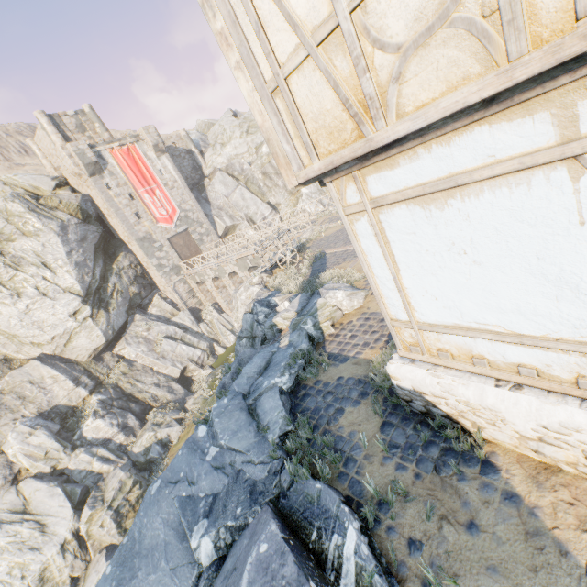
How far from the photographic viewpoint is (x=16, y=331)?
22.8 meters

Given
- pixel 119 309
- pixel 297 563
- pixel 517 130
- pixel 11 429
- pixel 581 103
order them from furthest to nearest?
pixel 119 309 > pixel 11 429 > pixel 297 563 > pixel 517 130 > pixel 581 103

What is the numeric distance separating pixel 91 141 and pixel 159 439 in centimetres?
2697

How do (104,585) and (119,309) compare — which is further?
(119,309)

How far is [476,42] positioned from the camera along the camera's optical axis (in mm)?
1879

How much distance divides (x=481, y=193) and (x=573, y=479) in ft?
10.9

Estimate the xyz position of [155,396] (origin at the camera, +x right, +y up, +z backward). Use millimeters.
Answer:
(-11839, -8849, -25172)

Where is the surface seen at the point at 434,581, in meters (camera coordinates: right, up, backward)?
(1.44, -2.96, -3.01)

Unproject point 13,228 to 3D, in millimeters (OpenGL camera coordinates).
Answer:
(-22599, 5215, -23672)

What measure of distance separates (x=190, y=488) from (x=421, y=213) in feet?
19.1

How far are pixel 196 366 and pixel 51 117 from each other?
28966 millimetres

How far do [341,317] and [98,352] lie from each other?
25441 millimetres

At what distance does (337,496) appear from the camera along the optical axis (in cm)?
403

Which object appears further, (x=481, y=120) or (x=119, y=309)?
(x=119, y=309)

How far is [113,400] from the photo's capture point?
76.6ft

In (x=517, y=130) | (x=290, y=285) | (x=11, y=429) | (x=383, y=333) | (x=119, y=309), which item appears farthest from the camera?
(x=119, y=309)

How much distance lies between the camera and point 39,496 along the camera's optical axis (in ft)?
57.6

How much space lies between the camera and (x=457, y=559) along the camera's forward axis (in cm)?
313

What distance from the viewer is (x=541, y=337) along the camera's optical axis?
2918 mm

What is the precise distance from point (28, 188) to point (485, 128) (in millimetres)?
36254

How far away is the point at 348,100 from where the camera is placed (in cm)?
264

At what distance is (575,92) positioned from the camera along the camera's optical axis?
1.84 meters

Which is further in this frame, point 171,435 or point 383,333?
point 171,435
